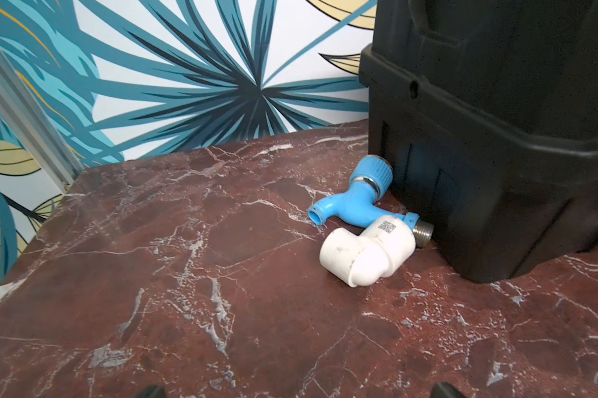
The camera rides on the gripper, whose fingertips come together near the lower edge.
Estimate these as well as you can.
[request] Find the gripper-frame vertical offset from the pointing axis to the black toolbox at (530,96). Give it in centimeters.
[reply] 8.6 centimeters up
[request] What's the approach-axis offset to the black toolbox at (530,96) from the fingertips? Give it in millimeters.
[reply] 75 millimeters
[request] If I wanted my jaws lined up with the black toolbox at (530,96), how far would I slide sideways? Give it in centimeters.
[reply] 10.5 centimeters to the right
